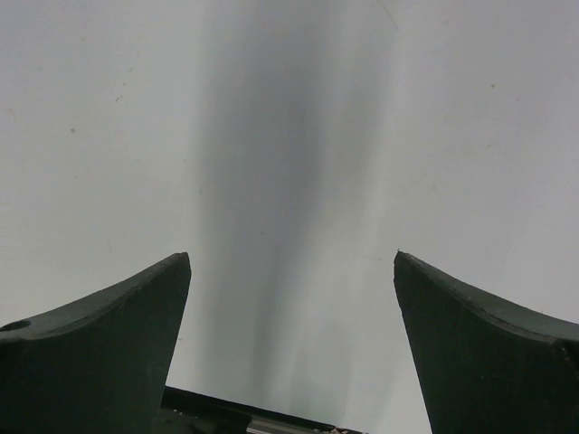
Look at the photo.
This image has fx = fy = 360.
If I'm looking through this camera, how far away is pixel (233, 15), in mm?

Somewhere near 313mm.

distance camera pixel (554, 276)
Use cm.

30.5cm, roughly.

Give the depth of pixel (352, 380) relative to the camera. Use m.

That's 0.342m.

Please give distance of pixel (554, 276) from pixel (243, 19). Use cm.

It comes to 35.4cm.

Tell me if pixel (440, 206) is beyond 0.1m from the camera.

Yes.

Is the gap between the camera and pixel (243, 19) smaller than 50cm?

Yes.

